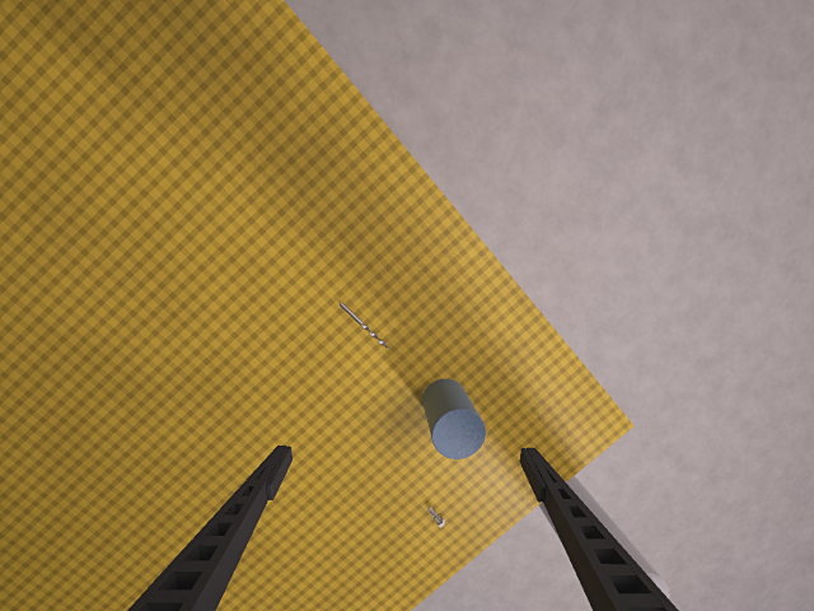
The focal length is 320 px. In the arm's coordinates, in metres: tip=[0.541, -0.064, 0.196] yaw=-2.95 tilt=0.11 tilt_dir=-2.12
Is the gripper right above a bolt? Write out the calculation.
Bolt: pixel (436, 517)
Spot straight below the gripper: (391, 331)
Offset right in the picture ≈ 0.056 m
Offset up in the picture ≈ -0.232 m
Picture right, in the arm's axes = (cos(yaw), sin(yaw)) = (cos(-2.95), sin(-2.95)) = (-0.982, -0.190)
Picture up, in the arm's axes = (-sin(yaw), cos(yaw)) = (0.190, -0.982)
Move = offset right × picture right + offset up × picture up = 0.056 × (-0.982, -0.190) + (-0.232) × (0.190, -0.982) = (-0.099, 0.217) m
Goal = tip + move = (0.541, -0.064) + (-0.099, 0.217) = (0.442, 0.153) m
Length of the move = √((-0.099)² + 0.217²) = 0.239 m
Lined up (within 0.02 m)? 0.239 ≥ 0.02, so no
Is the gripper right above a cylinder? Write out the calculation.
Cylinder: pixel (453, 419)
Spot straight below the gripper: (391, 331)
Offset right in the picture ≈ 0.055 m
Offset up in the picture ≈ -0.066 m
Picture right, in the arm's axes = (cos(yaw), sin(yaw)) = (cos(-2.95), sin(-2.95)) = (-0.982, -0.190)
Picture up, in the arm's axes = (-sin(yaw), cos(yaw)) = (0.190, -0.982)
Move = offset right × picture right + offset up × picture up = 0.055 × (-0.982, -0.190) + (-0.066) × (0.190, -0.982) = (-0.067, 0.054) m
Goal = tip + move = (0.541, -0.064) + (-0.067, 0.054) = (0.474, -0.010) m
Length of the move = √((-0.067)² + 0.054²) = 0.086 m
Lined up (within 0.02 m)? 0.086 ≥ 0.02, so no
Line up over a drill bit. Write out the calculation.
Drill bit: pixel (361, 323)
Spot straight below the gripper: (391, 331)
Offset right in the picture ≈ -0.032 m
Offset up in the picture ≈ 0.009 m
Picture right, in the arm's axes = (cos(yaw), sin(yaw)) = (cos(-2.95), sin(-2.95)) = (-0.982, -0.190)
Picture up, in the arm's axes = (-sin(yaw), cos(yaw)) = (0.190, -0.982)
Move = offset right × picture right + offset up × picture up = -0.032 × (-0.982, -0.190) + 0.009 × (0.190, -0.982) = (0.033, -0.003) m
Goal = tip + move = (0.541, -0.064) + (0.033, -0.003) = (0.574, -0.067) m
Length of the move = √(0.033² + (-0.003)²) = 0.033 m
Lined up to begin with (within 0.02 m)? 0.033 ≥ 0.02, so no
